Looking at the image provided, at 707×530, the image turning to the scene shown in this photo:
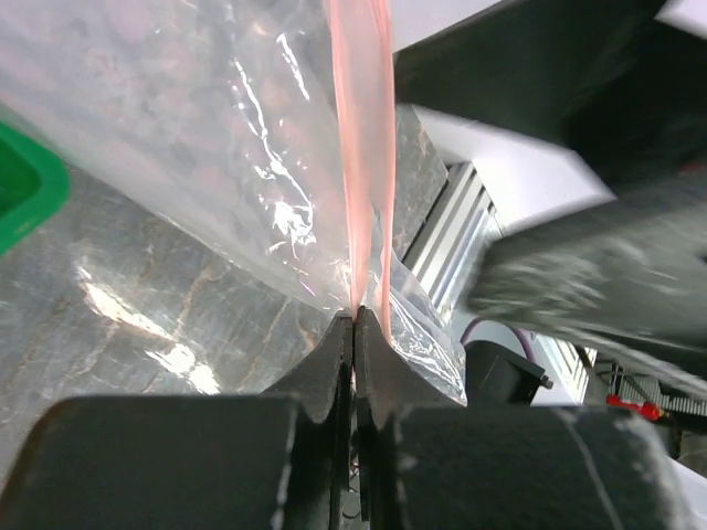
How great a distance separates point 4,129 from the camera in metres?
0.182

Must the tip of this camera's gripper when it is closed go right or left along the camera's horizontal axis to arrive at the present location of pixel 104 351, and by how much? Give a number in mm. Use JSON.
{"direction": "left", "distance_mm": 155}

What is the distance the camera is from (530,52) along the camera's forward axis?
0.133m

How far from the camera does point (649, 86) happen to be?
0.137m

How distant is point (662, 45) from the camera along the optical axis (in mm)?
134

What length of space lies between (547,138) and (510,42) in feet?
0.128

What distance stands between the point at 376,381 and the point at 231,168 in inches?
10.15

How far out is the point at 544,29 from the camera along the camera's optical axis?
12.9cm

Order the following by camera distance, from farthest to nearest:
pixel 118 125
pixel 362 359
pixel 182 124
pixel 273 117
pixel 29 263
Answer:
1. pixel 273 117
2. pixel 182 124
3. pixel 118 125
4. pixel 29 263
5. pixel 362 359

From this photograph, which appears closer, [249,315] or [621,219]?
[621,219]

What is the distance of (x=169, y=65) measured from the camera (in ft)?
0.923

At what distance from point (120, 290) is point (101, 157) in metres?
0.083

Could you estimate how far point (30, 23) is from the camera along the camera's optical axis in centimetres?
23.4

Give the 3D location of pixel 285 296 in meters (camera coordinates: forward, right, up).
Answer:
(0.359, -0.061, -0.025)

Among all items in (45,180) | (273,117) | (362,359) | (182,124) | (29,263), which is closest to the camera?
(362,359)

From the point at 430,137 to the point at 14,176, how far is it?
0.437 m

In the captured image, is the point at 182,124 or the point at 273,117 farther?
the point at 273,117

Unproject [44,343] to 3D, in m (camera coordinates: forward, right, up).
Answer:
(0.241, -0.178, -0.044)

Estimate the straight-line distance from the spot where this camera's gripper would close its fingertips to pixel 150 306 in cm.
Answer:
19.0

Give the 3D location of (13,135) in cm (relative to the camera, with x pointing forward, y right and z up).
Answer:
(18.4, -14.9, 5.7)

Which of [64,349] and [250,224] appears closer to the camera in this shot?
[64,349]

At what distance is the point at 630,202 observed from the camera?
0.209ft

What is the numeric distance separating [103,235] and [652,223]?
28.4 cm

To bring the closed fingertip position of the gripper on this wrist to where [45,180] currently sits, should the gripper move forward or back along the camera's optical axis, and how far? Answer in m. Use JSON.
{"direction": "forward", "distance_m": 0.043}

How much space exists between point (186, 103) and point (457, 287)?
0.372 meters

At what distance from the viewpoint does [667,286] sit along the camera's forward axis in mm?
69

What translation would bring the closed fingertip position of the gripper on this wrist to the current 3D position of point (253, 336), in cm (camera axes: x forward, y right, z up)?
(18.8, -8.1, -3.6)
